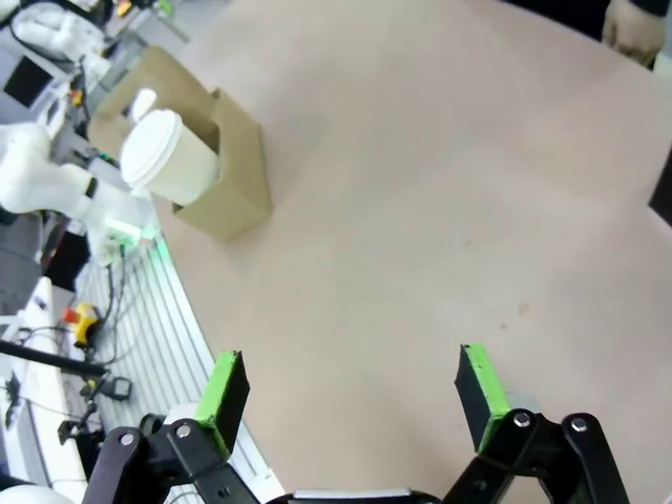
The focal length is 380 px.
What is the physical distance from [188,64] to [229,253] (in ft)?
1.93

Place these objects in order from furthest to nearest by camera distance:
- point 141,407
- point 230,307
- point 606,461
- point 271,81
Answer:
point 141,407
point 271,81
point 230,307
point 606,461

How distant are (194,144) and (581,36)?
1.553ft

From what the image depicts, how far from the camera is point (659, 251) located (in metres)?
0.24

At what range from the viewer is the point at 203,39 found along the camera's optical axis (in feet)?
2.63

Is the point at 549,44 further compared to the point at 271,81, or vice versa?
the point at 271,81

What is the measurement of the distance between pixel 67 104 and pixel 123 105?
7.273 ft

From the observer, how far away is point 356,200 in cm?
41.1

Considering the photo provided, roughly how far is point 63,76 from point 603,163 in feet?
10.90

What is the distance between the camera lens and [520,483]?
0.24 metres

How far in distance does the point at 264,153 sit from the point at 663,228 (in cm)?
48.7

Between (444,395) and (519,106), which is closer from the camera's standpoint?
(444,395)

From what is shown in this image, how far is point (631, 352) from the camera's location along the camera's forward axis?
0.767 feet

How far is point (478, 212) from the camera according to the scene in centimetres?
34.0

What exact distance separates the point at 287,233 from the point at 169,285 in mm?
420

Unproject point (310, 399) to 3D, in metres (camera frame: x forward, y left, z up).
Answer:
(0.358, 0.026, -0.136)

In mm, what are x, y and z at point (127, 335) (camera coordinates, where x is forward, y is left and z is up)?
(771, 476, -171)

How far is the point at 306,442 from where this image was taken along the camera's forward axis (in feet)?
1.13

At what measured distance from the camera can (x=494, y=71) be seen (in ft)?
1.24

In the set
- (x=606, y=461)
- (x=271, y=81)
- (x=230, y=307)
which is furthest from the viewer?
(x=271, y=81)

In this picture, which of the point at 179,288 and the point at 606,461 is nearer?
the point at 606,461

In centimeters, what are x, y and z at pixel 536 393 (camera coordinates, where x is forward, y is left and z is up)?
(26.4, -15.9, -10.6)

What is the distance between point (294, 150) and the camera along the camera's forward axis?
485mm
